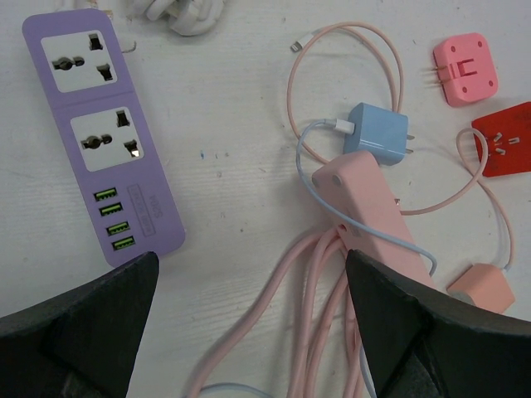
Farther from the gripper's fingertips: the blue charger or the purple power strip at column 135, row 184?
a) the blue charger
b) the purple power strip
a)
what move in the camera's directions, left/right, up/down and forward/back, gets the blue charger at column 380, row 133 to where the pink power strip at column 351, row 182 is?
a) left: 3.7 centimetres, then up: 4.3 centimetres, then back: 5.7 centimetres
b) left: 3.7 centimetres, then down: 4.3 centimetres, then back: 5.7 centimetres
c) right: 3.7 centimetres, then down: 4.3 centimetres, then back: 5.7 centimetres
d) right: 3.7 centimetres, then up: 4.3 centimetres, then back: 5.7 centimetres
b)
